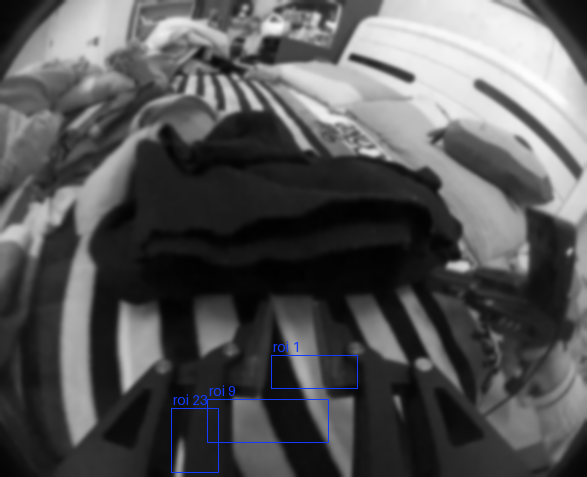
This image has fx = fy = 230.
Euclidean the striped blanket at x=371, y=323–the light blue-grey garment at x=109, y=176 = 29.0cm
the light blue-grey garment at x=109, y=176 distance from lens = 15.3cm
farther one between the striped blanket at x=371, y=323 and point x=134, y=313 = the striped blanket at x=371, y=323
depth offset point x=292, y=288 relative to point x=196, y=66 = -92.2cm
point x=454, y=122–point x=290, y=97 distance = 56.9cm
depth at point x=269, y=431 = 12.0cm
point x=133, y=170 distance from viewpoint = 16.9cm
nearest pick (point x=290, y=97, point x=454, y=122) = point x=454, y=122
